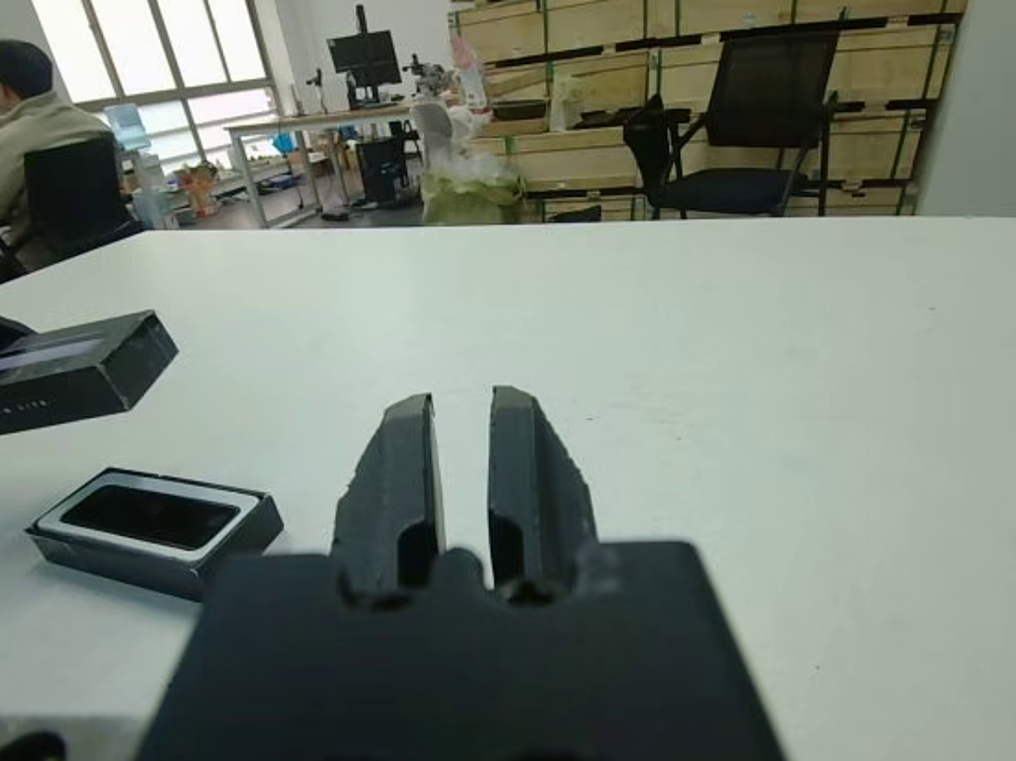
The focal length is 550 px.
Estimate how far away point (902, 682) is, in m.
0.170
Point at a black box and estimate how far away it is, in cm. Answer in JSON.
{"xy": [91, 369], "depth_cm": 25.3}
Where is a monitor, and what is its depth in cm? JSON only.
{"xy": [366, 56], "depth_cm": 353.0}
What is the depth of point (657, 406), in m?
0.323
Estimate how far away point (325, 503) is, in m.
0.279
